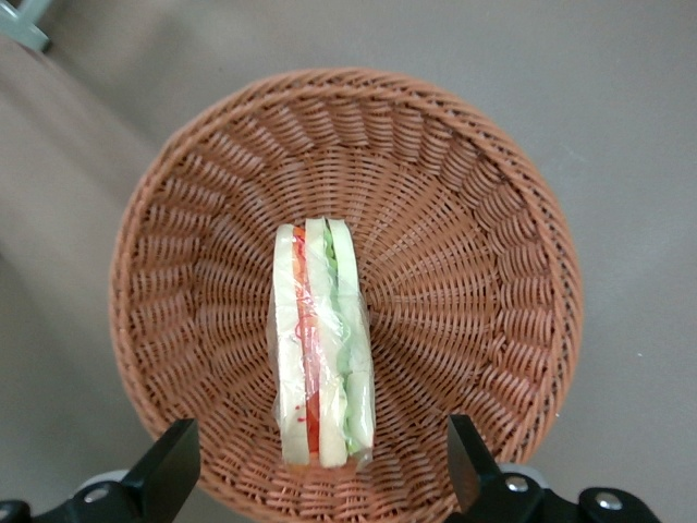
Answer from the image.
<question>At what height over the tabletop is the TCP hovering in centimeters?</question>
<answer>The fingertips are 15 centimeters off the tabletop.</answer>
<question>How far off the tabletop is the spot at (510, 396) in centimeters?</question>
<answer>The spot at (510, 396) is 4 centimeters above the tabletop.</answer>
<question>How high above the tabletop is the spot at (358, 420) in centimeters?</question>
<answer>Relative to the tabletop, the height of the spot at (358, 420) is 12 centimeters.</answer>
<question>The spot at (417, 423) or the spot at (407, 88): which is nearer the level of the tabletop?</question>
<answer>The one that's lower is the spot at (417, 423).</answer>
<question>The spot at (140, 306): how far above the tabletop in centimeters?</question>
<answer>The spot at (140, 306) is 5 centimeters above the tabletop.</answer>
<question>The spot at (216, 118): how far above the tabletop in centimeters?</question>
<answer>The spot at (216, 118) is 6 centimeters above the tabletop.</answer>
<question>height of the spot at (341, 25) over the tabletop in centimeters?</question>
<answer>Measured up from the tabletop, the spot at (341, 25) is at 0 centimeters.</answer>
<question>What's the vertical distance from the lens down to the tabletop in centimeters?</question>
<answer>The camera is 31 centimeters above the tabletop.</answer>
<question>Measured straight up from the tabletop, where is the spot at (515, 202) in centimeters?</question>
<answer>The spot at (515, 202) is 5 centimeters above the tabletop.</answer>
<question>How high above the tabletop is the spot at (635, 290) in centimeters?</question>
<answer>Relative to the tabletop, the height of the spot at (635, 290) is 0 centimeters.</answer>
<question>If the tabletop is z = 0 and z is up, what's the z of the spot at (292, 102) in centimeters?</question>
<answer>The spot at (292, 102) is 5 centimeters above the tabletop.</answer>
